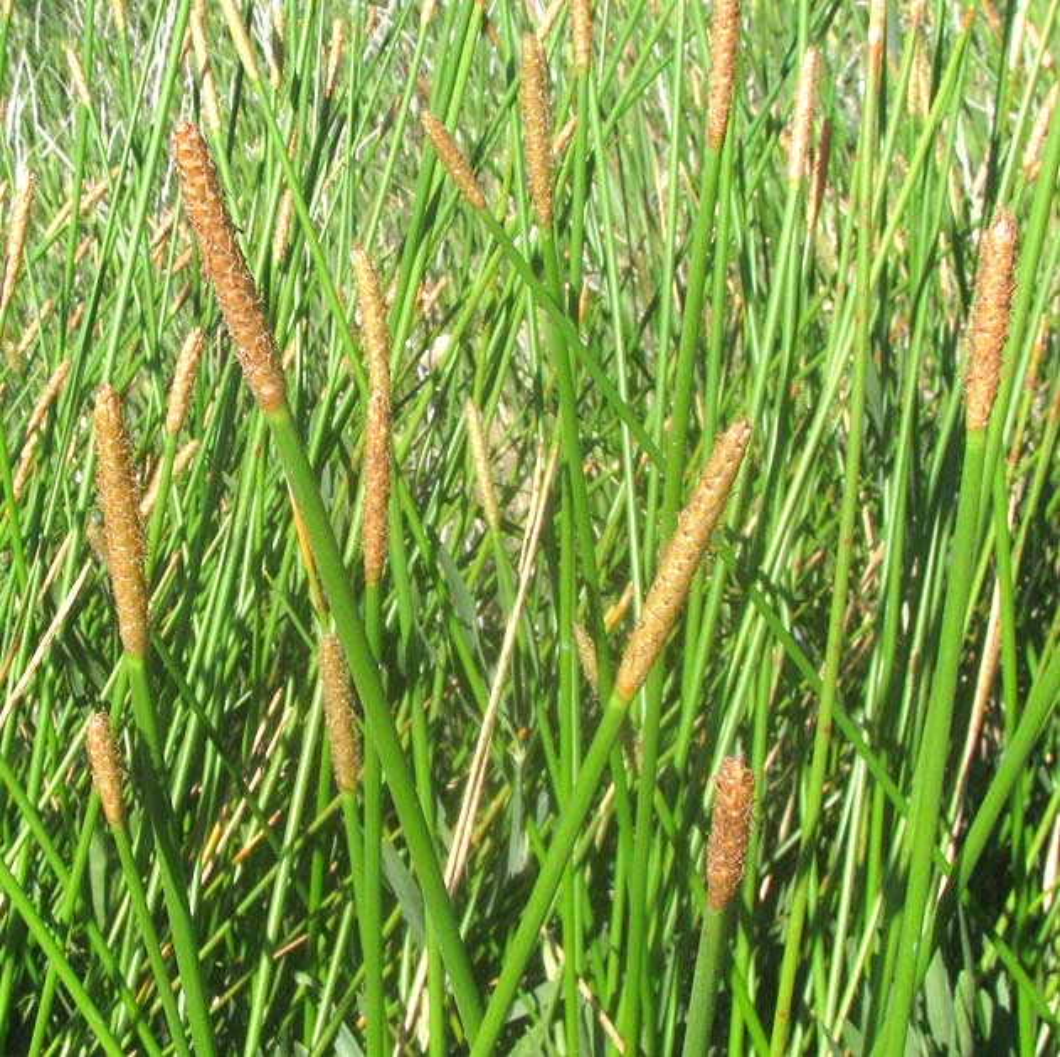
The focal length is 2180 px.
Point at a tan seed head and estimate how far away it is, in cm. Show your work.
Position in the image: (226, 268)
Endpoints: (182, 123), (276, 409)
Size in the image = sqrt((276 - 182)**2 + (409 - 123)**2) = 301 px
Physical size ~ 4.0 cm
Distance from the camera = focal length * physical size / size in the image = 2180 * 4.0 / 301 = 29.0 cm
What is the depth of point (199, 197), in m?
0.289
